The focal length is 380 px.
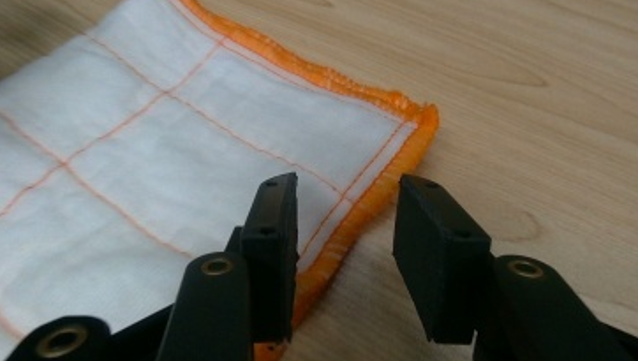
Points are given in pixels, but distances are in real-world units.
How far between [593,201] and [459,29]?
8.9 cm

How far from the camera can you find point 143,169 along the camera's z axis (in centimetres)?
12.4

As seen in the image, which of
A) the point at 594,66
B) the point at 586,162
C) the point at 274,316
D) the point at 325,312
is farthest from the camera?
the point at 594,66

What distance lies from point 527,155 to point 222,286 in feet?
0.393

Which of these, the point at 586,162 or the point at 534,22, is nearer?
the point at 586,162

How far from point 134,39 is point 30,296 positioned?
0.321 ft

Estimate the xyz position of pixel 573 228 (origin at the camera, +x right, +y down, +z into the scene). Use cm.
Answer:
(8.2, 1.5, 12.4)

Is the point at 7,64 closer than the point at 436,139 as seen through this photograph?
No

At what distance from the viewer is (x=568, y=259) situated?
11.9cm

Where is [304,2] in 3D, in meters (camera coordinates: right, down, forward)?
(-0.007, -0.083, 0.179)

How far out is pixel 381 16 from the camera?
17.4cm

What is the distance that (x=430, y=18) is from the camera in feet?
0.568

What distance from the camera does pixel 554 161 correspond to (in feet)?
0.447

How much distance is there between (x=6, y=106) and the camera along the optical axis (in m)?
0.130

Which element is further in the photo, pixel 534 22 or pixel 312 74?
pixel 534 22

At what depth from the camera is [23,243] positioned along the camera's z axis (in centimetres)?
10.9

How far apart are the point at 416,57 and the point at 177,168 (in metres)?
0.106

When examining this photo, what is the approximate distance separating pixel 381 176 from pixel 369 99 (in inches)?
1.41

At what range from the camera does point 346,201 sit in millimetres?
122

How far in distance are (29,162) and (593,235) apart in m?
0.184

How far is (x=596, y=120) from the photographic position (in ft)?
0.475

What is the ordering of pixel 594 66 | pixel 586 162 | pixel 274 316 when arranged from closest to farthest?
pixel 274 316 < pixel 586 162 < pixel 594 66

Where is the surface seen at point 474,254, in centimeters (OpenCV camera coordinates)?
(2.9, 1.4, 7.1)
